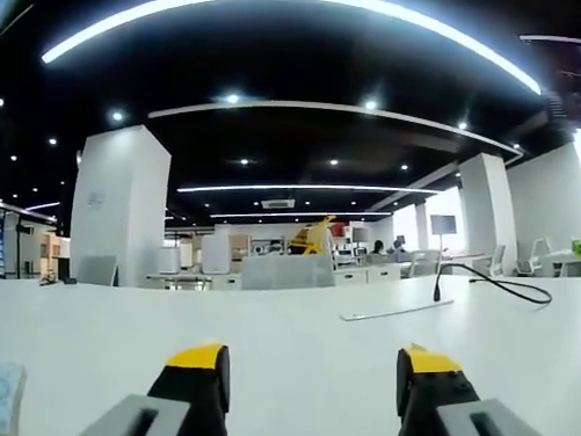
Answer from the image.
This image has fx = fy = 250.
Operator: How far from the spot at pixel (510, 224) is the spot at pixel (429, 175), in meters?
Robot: 2.40 m
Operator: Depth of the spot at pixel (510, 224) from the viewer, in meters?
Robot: 3.05 m
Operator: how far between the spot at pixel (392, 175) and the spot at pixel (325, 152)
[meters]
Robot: 1.93 m
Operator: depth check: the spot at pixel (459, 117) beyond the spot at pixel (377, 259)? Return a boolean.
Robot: false
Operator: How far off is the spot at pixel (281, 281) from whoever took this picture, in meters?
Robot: 1.12 m
